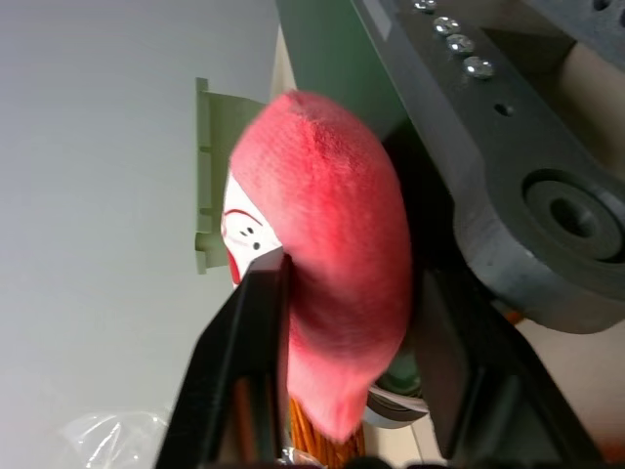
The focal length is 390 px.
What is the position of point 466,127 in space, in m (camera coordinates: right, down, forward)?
(0.033, -0.024, 0.084)

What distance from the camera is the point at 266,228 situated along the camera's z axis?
0.312 ft

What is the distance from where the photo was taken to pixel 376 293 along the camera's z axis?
0.275ft

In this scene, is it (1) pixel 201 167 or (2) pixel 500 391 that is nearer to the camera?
(2) pixel 500 391

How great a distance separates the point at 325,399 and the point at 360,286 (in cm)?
4.2

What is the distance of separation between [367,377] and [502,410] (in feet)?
0.112

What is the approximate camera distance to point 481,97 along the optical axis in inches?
3.66

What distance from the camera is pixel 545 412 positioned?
65mm

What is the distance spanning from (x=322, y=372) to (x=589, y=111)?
0.116 metres

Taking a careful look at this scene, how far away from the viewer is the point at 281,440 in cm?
7.4

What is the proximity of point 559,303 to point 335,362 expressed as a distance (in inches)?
2.02

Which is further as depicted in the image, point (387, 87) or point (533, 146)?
point (387, 87)

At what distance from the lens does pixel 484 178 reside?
7.3 centimetres

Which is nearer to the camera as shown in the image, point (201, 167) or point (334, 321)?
point (334, 321)

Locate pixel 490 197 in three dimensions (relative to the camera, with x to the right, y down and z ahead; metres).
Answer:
(0.032, -0.007, 0.070)

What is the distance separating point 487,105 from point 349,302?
0.057 meters

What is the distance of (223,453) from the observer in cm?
6.1

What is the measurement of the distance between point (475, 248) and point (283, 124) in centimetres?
5.0

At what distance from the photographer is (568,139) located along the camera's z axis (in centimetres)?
8.6

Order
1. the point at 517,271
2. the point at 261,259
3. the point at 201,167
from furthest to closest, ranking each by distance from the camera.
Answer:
the point at 201,167 → the point at 261,259 → the point at 517,271

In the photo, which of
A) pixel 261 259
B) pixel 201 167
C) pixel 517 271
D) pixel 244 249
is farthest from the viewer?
pixel 201 167

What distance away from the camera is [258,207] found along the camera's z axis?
0.313ft

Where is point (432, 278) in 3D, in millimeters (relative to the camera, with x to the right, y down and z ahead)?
(24, 9, 77)
